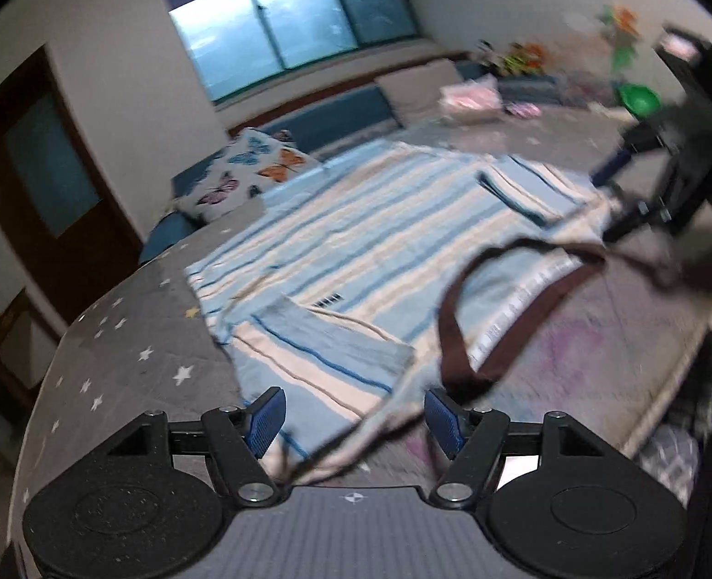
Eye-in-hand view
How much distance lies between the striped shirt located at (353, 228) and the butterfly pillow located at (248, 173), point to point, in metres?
1.36 m
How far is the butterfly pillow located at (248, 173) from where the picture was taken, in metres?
1.53 m
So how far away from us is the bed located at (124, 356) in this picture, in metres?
0.35 m
